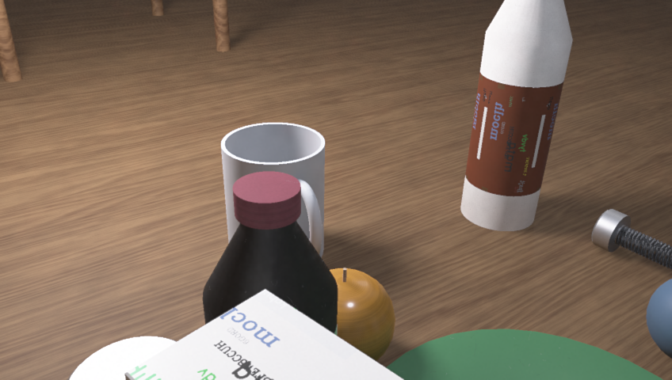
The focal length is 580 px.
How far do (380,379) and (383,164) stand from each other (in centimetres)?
52.8

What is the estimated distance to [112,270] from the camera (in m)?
0.51

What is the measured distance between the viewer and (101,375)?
35.8 cm

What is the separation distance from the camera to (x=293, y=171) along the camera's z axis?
0.46m

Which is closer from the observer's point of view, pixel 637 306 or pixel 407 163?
pixel 637 306

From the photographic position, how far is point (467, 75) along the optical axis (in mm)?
1043

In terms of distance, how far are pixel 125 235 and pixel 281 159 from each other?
0.17 m

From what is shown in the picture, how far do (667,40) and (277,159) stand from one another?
1151 mm

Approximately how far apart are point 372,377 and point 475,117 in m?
0.41

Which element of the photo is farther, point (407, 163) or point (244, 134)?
point (407, 163)

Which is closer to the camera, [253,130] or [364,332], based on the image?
[364,332]

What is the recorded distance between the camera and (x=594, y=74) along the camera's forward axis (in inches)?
42.09

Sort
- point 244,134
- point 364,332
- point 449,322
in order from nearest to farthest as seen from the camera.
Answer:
point 364,332 → point 449,322 → point 244,134

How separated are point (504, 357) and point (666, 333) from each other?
0.11 metres

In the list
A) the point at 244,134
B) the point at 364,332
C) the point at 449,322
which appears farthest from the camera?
the point at 244,134

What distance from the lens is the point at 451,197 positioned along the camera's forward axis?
64.1cm

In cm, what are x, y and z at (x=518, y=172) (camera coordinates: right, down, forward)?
(17.3, -1.6, 55.1)

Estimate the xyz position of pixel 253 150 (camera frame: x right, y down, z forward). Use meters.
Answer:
(-0.075, -0.037, 0.534)

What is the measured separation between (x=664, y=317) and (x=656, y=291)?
1.00 inches

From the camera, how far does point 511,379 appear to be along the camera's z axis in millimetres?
399

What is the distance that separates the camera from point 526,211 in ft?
1.89

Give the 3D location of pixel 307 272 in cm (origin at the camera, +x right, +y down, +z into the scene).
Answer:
(-1.3, 3.8, 26.3)

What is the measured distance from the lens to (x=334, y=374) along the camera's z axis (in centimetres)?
19.6
